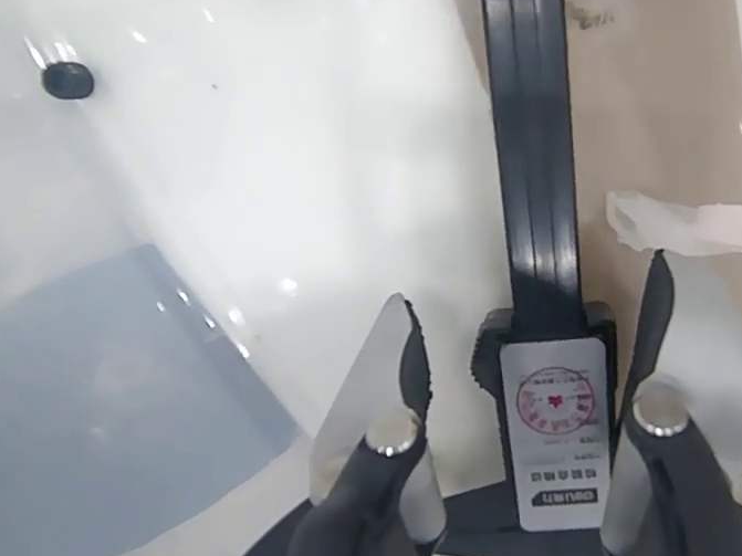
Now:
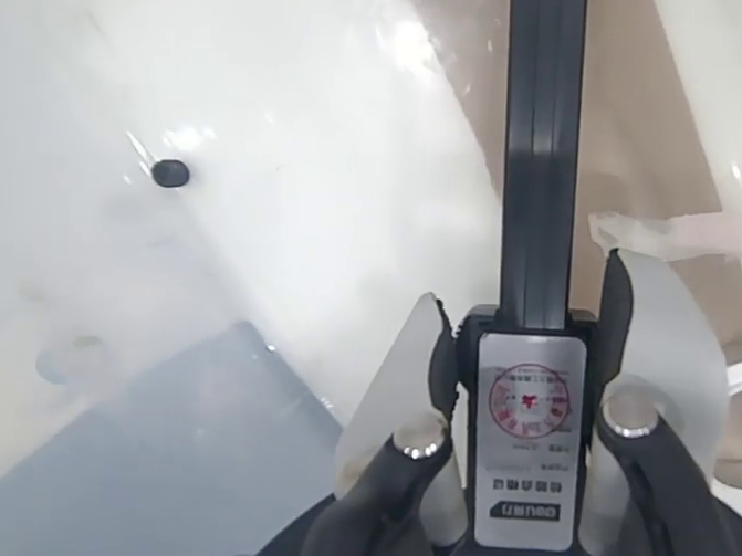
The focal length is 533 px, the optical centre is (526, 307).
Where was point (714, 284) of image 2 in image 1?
[736, 289]
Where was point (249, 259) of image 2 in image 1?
[171, 202]
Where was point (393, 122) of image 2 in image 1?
[372, 44]
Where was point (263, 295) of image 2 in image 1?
[188, 249]
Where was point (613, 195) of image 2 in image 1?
[634, 168]
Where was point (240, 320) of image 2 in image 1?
[157, 277]
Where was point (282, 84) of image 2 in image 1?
out of view
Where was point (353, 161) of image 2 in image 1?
[316, 90]
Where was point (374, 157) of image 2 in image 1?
[344, 88]
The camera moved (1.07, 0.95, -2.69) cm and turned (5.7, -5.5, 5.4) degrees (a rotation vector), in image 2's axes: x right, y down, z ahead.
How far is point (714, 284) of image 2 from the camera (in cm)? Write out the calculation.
Same point in image 1: (736, 289)
Lens distortion: small
With the camera's turn undone = (736, 289) rotated by (-5.7, 5.5, -5.4) degrees = (797, 319)
Disparity in x = 797 - 714 = 83 px
Pixels from centre = 797 - 526 = 271 px
Depth = (focal length · move right - pixels from centre · move ahead) / disparity = (533 · 1.07 - 271 · (-2.69)) / 83 = (570.31 - (-728.99)) / 83 = 1299.3 / 83 = 15.7 cm
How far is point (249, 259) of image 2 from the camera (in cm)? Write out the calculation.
Same point in image 1: (171, 202)
Lens distortion: too large to triangulate
Estimated depth ≈ 15.6 cm
